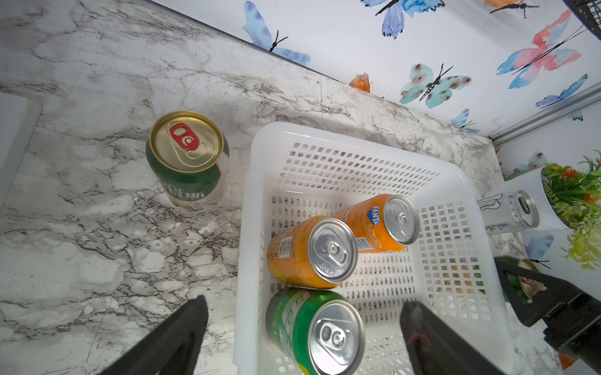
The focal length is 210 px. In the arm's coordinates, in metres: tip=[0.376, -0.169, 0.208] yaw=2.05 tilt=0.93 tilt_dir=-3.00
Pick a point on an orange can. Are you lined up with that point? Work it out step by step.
Orange can: at (311, 253)
Going straight down, the gripper lands at: (259, 297)
Error right in the picture ≈ 0.039 m
Error up in the picture ≈ 0.032 m
Picture right, in the arm's axes = (cos(yaw), sin(yaw)) = (cos(2.05), sin(2.05)) = (-0.461, 0.887)
Picture up, in the arm's axes = (-sin(yaw), cos(yaw)) = (-0.887, -0.461)
Move = error right × picture right + error up × picture up = 0.039 × (-0.461, 0.887) + 0.032 × (-0.887, -0.461) = (-0.046, 0.020) m
New position = tip + move = (0.376, -0.169) + (-0.046, 0.020) = (0.330, -0.149) m
Distance to move = √((-0.046)² + 0.020²) = 0.050 m
Lined up (within 0.02 m)? 0.050 ≥ 0.02, so no
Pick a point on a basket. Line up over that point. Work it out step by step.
Basket: at (315, 171)
Going straight down, the gripper lands at: (259, 297)
Error right in the picture ≈ 0.078 m
Error up in the picture ≈ 0.143 m
Picture right, in the arm's axes = (cos(yaw), sin(yaw)) = (cos(2.05), sin(2.05)) = (-0.461, 0.887)
Picture up, in the arm's axes = (-sin(yaw), cos(yaw)) = (-0.887, -0.461)
Move = error right × picture right + error up × picture up = 0.078 × (-0.461, 0.887) + 0.143 × (-0.887, -0.461) = (-0.163, 0.003) m
New position = tip + move = (0.376, -0.169) + (-0.163, 0.003) = (0.213, -0.166) m
Distance to move = √((-0.163)² + 0.003²) = 0.163 m
Lined up already (within 0.02 m)? 0.163 ≥ 0.02, so no
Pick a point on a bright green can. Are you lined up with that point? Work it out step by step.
Bright green can: at (314, 323)
Going straight down, the gripper lands at: (259, 297)
Error right in the picture ≈ 0.043 m
Error up in the picture ≈ -0.018 m
Picture right, in the arm's axes = (cos(yaw), sin(yaw)) = (cos(2.05), sin(2.05)) = (-0.461, 0.887)
Picture up, in the arm's axes = (-sin(yaw), cos(yaw)) = (-0.887, -0.461)
Move = error right × picture right + error up × picture up = 0.043 × (-0.461, 0.887) + (-0.018) × (-0.887, -0.461) = (-0.004, 0.046) m
New position = tip + move = (0.376, -0.169) + (-0.004, 0.046) = (0.372, -0.123) m
Distance to move = √((-0.004)² + 0.046²) = 0.046 m
Lined up (within 0.02 m)? 0.046 ≥ 0.02, so no
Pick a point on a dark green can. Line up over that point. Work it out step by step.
Dark green can: at (186, 145)
Going straight down, the gripper lands at: (259, 297)
Error right in the picture ≈ -0.071 m
Error up in the picture ≈ 0.108 m
Picture right, in the arm's axes = (cos(yaw), sin(yaw)) = (cos(2.05), sin(2.05)) = (-0.461, 0.887)
Picture up, in the arm's axes = (-sin(yaw), cos(yaw)) = (-0.887, -0.461)
Move = error right × picture right + error up × picture up = -0.071 × (-0.461, 0.887) + 0.108 × (-0.887, -0.461) = (-0.063, -0.113) m
New position = tip + move = (0.376, -0.169) + (-0.063, -0.113) = (0.313, -0.282) m
Distance to move = √((-0.063)² + (-0.113)²) = 0.129 m
Lined up already (within 0.02 m)? 0.129 ≥ 0.02, so no
